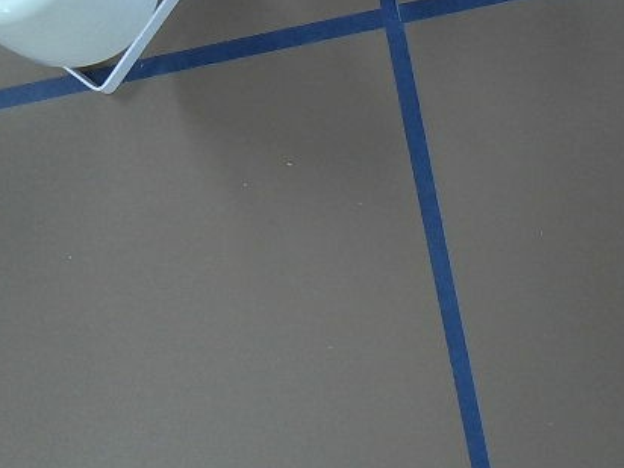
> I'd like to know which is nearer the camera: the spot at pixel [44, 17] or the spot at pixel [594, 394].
the spot at pixel [44, 17]
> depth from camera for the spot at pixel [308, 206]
374 mm
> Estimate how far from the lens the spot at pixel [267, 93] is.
371 mm
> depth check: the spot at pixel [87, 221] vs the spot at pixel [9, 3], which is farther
the spot at pixel [87, 221]
